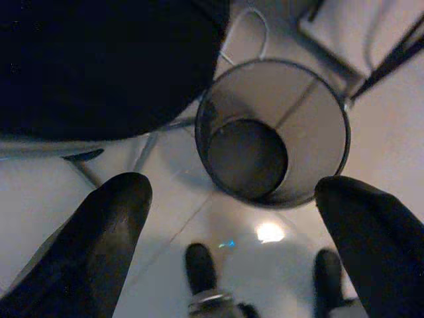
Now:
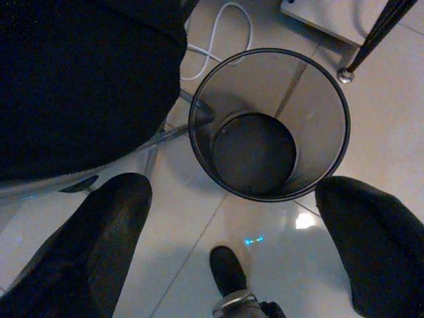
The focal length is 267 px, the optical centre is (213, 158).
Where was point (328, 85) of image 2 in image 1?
[335, 107]
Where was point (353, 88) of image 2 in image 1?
[352, 115]
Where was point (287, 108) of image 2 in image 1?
[288, 122]
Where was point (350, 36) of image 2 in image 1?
[358, 65]
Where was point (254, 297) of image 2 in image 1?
[230, 298]
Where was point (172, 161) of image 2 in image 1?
[165, 152]
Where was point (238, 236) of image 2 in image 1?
[216, 237]
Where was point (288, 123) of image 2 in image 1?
[285, 137]
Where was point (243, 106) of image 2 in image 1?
[246, 111]
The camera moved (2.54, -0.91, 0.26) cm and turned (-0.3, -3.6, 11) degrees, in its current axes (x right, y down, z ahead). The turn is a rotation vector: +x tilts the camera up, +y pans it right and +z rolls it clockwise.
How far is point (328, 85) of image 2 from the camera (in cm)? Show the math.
Same point in image 1: (335, 107)
Lens distortion: small
Corrected for the turn = (335, 107) rotated by (0.3, 3.6, -11) degrees = (343, 79)
Shift in x = 343 − 328 = 15 px
Pixels from centre = 343 − 213 = 130 px
Depth = (focal length × move right − pixels from centre × move ahead) / shift = (267 × 2.54 − 130 × 0.26) / 15 = (678.18 − 33.8) / 15 = 644.38 / 15 = 43.0 cm
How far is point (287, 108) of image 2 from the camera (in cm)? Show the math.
Same point in image 1: (288, 122)
Lens distortion: small
Corrected for the turn = (288, 122) rotated by (0.3, 3.6, -11) degrees = (298, 104)
Shift in x = 298 − 287 = 11 px
Pixels from centre = 298 − 213 = 85 px
Depth = (focal length × move right − pixels from centre × move ahead) / shift = (267 × 2.54 − 85 × 0.26) / 11 = (678.18 − 22.1) / 11 = 656.08 / 11 = 59.6 cm
